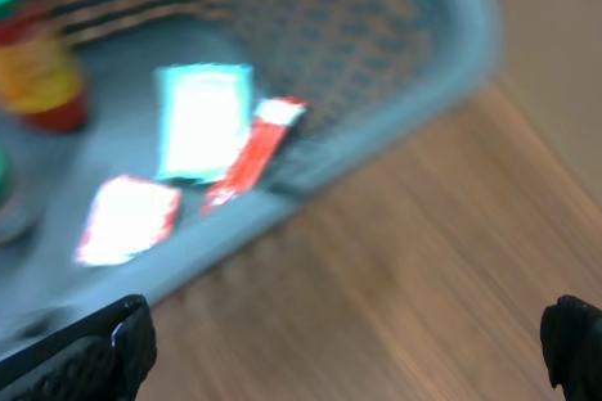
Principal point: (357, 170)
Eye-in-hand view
Report the 3D vector pointing from the gripper's fingertips to the yellow label. Axes: x right, y down, z forward. Units: centimeters.
(-23.6, -10.2, 20.1)
Estimate the offset from the camera to the small red-silver packet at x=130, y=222 in centimeters, expressed along x right, y down, z forward.
(-19.3, 4.5, 35.4)
